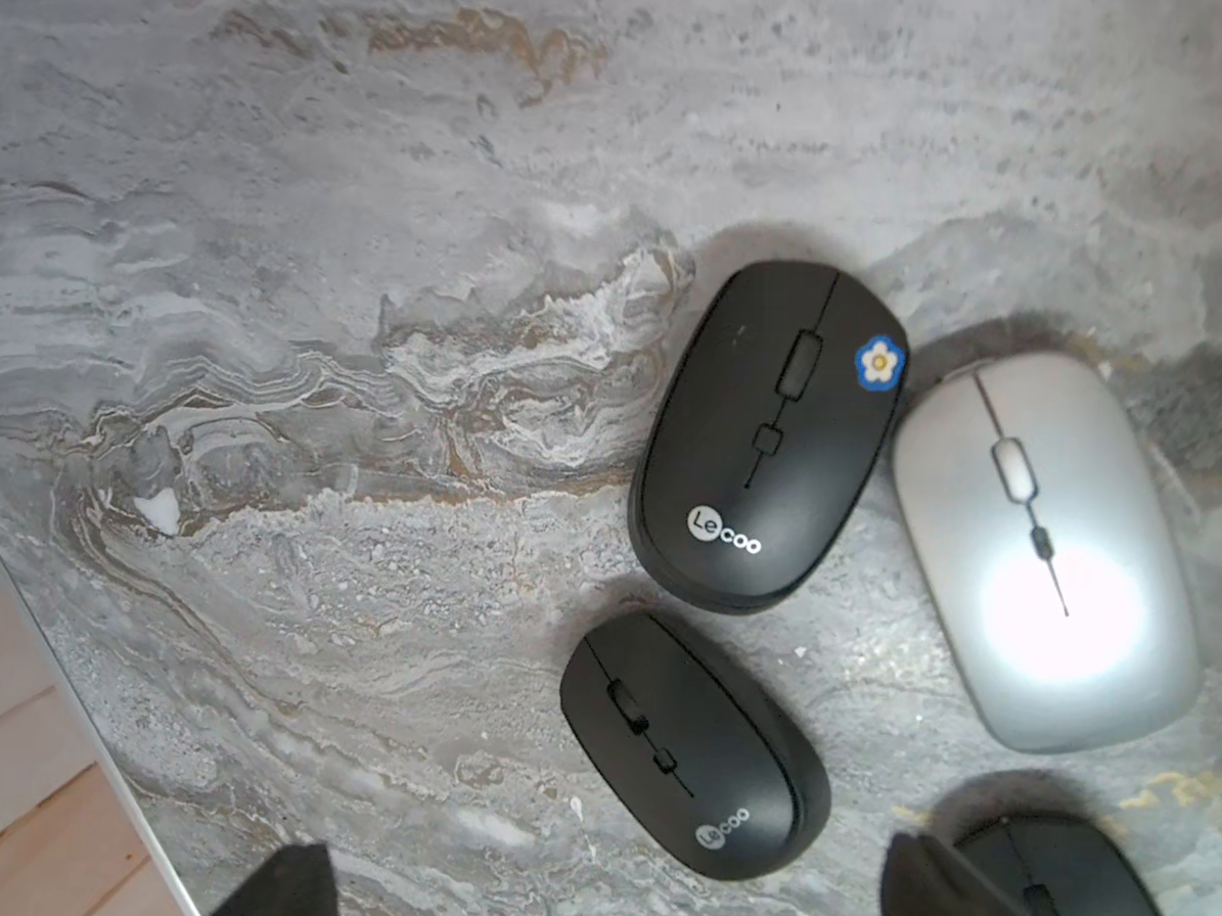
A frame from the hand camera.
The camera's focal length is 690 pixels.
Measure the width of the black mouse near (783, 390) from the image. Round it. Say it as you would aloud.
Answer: six centimetres
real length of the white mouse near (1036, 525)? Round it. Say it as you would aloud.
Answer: eleven centimetres
